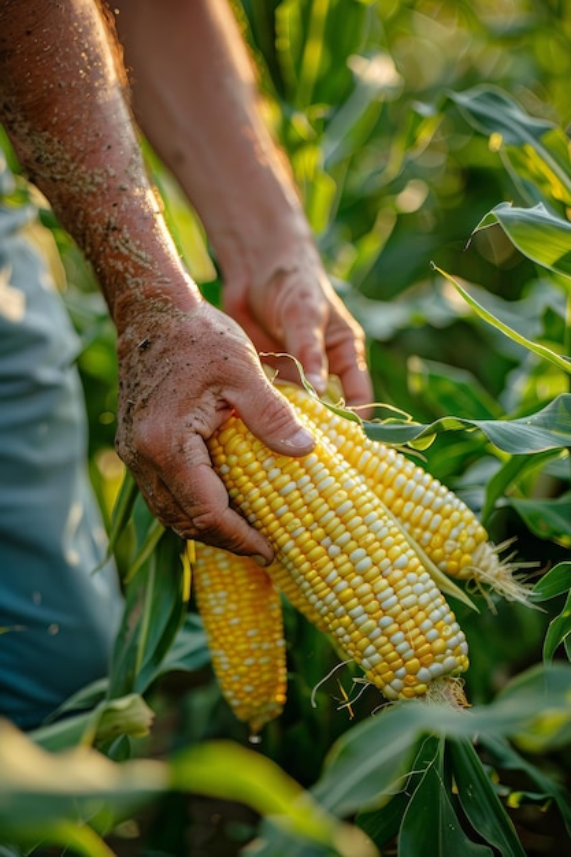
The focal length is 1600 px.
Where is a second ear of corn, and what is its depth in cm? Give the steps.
Pixel: (337, 560)
Opposite edges: (238, 418), (425, 692)
Size in the image = sqrt((425 - 238)**2 + (692 - 418)**2) = 332 px
Physical size ~ 17.5 cm
Depth = focal length * physical size / size in the image = 1600 * 17.5 / 332 = 84.3 cm
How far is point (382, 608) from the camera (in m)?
0.83
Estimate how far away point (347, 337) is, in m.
1.03
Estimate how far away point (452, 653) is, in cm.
82.8
